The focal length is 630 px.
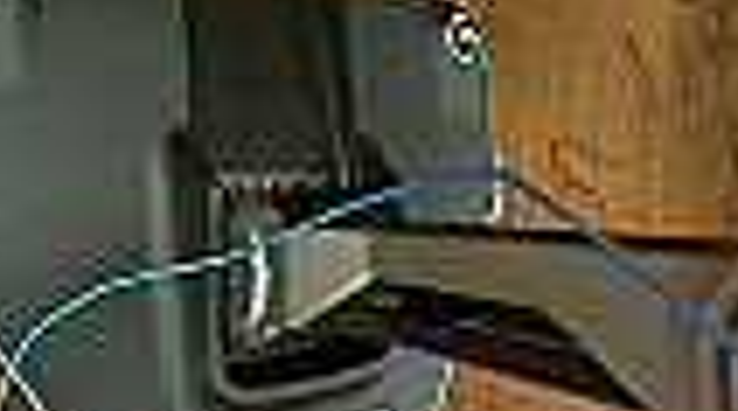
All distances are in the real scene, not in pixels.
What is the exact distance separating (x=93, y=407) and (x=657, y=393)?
0.367m

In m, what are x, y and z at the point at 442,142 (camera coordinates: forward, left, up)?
(0.735, -0.082, 0.072)

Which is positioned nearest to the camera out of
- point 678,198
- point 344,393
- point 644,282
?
point 644,282

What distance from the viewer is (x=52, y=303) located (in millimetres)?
438

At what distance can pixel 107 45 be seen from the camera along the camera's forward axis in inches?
18.99

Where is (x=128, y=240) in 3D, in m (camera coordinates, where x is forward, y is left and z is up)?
(0.476, 0.187, -0.027)

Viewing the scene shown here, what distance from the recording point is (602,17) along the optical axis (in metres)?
1.468

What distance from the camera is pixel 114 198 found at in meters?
0.474

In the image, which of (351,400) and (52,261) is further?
(351,400)

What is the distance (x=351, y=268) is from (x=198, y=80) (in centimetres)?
25.5

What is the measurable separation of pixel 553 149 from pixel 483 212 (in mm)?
674

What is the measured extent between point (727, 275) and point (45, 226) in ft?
1.360

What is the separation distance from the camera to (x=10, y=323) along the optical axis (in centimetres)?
42.0

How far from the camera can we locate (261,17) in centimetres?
62.9

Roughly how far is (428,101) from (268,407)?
378mm

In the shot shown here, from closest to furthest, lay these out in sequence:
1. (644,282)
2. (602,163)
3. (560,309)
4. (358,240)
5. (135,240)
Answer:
(644,282), (560,309), (358,240), (135,240), (602,163)

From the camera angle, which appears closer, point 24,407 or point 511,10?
point 24,407

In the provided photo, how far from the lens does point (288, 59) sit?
25.24 inches

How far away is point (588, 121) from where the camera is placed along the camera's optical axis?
145.9 centimetres

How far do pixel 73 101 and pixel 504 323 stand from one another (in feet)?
1.159

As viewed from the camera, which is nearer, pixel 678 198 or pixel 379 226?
pixel 379 226

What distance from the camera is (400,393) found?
656 mm

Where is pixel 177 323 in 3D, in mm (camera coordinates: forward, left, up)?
(488, 151, -93)
